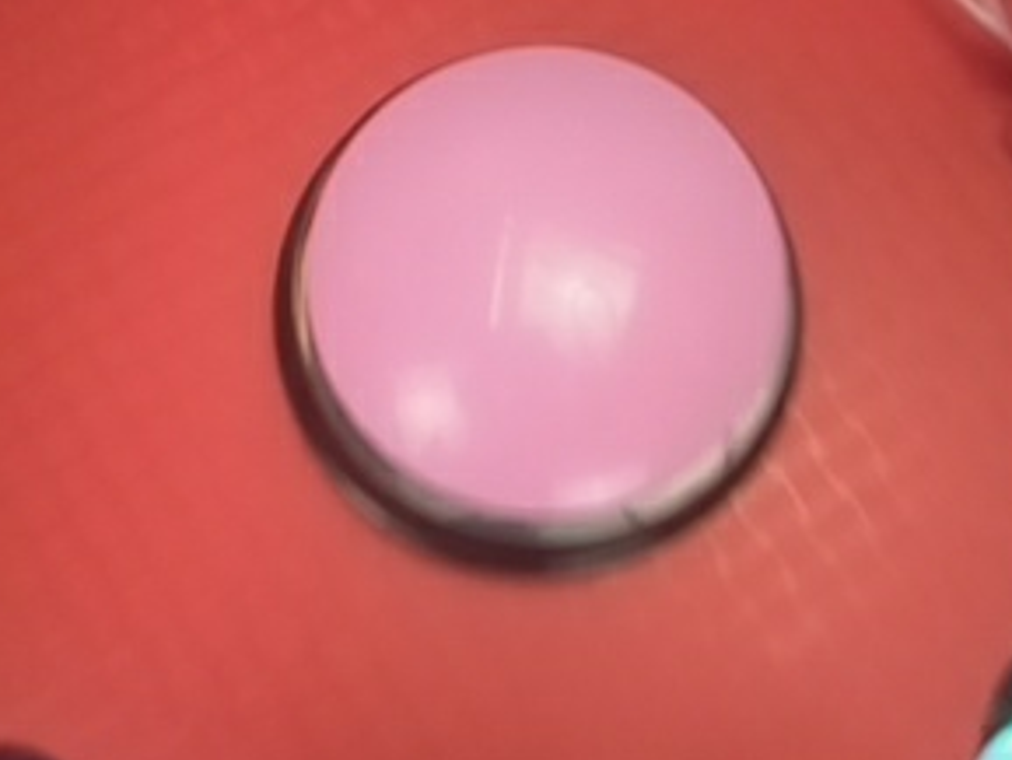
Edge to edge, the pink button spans 74mm.
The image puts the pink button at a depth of 167mm.
